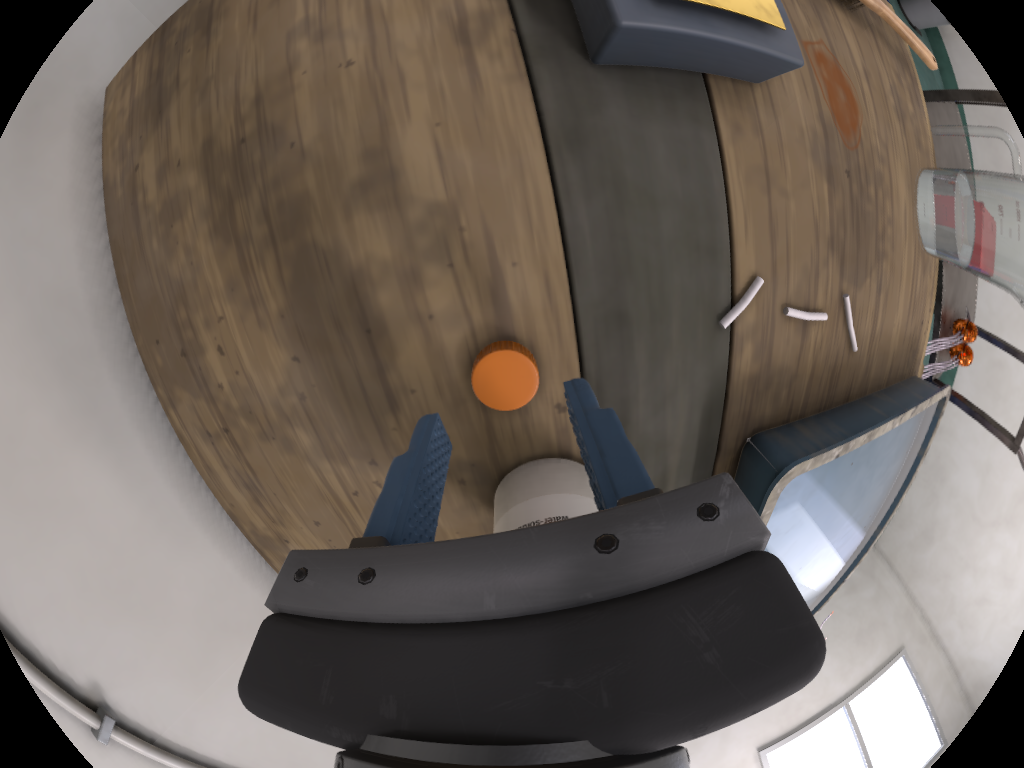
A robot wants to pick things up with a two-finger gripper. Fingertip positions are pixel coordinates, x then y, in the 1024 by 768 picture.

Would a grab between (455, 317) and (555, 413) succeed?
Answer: Yes

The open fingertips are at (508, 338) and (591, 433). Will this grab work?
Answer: No

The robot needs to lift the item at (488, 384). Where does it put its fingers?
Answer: [[455, 372], [555, 370]]

